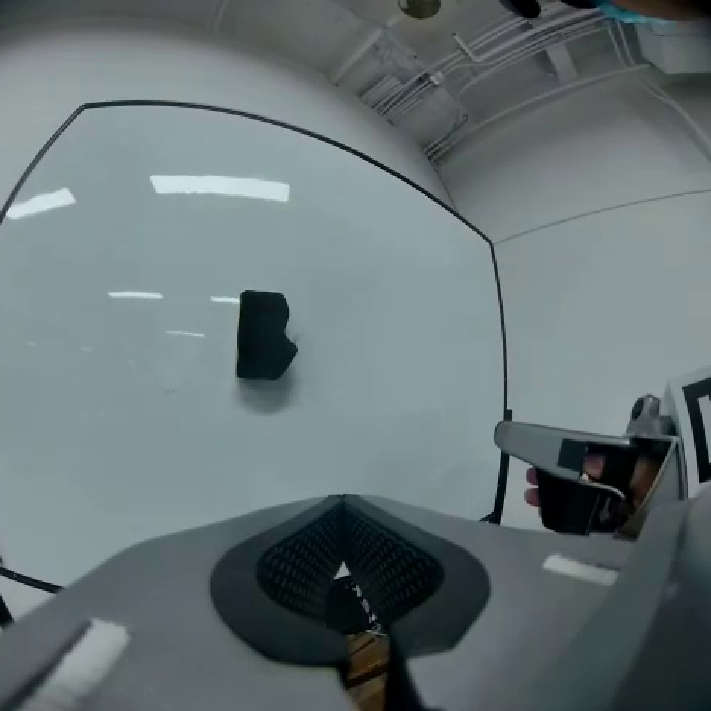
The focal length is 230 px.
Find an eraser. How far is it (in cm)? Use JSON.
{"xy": [265, 336], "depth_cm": 26.0}
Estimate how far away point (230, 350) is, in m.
0.274
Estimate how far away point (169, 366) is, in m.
0.238
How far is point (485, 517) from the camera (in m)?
0.544
